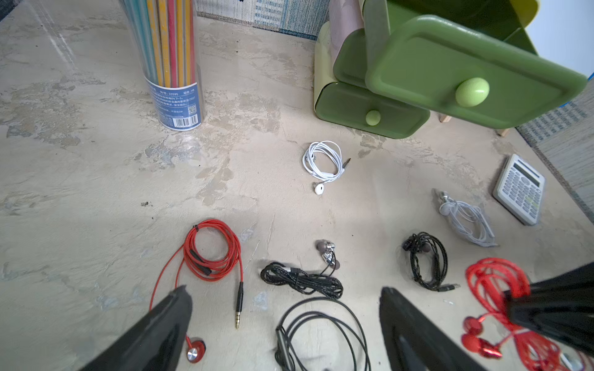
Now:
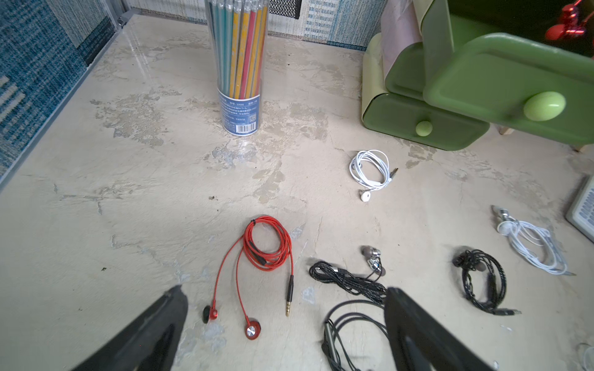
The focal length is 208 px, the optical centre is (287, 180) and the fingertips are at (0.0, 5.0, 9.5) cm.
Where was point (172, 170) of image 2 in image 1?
[92, 175]
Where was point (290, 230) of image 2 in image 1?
[239, 233]
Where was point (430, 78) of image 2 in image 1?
[370, 63]
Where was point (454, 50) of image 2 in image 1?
[390, 33]
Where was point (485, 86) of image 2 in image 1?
[421, 72]
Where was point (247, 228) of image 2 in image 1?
[188, 235]
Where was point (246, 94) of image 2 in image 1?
[179, 82]
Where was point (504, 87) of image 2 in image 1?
[437, 73]
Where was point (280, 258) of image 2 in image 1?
[228, 264]
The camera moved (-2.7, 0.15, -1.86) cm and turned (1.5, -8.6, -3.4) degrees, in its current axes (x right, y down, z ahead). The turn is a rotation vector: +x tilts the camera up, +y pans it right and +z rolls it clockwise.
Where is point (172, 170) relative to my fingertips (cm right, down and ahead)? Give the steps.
In image 1: (92, 175)
Lens distortion: small
Corrected for the turn = (92, 175) rotated by (-1.5, 8.6, 3.4) degrees = (144, 171)
Parallax in x = 144 - 172 = -28 px
Pixels from centre = 144 - 287 = -143 px
Depth = (focal length × move right - pixels from centre × move ahead) / parallax = (208 × (-2.7) - (-143) × (-1.86)) / (-28) = (-561.6 - 265.98) / (-28) = -827.58 / (-28) = 29.6 cm
Right of the camera = (x - centre x) × depth / focal length = (172 - 287) × 29.6 / 208 = -16.4 cm
Down from the camera = (y - centre y) × depth / focal length = (170 - 180) × 29.6 / 208 = -1.4 cm
Offset = (right, down, depth) - fingertips = (-16.4, -1.4, 29.6) - (0.0, 5.0, 9.5) = (-16.4, -6.4, 20.1) cm
Between the fingers? no
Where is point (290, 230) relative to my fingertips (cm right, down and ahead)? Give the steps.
In image 1: (239, 233)
Lens distortion: small
Corrected for the turn = (239, 233) rotated by (-1.5, 8.6, 3.4) degrees = (268, 236)
Parallax in x = 268 - 290 = -22 px
Pixels from centre = 268 - 287 = -19 px
Depth = (focal length × move right - pixels from centre × move ahead) / parallax = (208 × (-2.7) - (-19) × (-1.86)) / (-22) = (-561.6 - 35.34) / (-22) = -596.94 / (-22) = 27.1 cm
Right of the camera ≈ 0.3 cm
Down from the camera ≈ 6.1 cm
Offset = (right, down, depth) - fingertips = (0.3, 6.1, 27.1) - (0.0, 5.0, 9.5) = (0.3, 1.1, 17.6) cm
Between the fingers? no
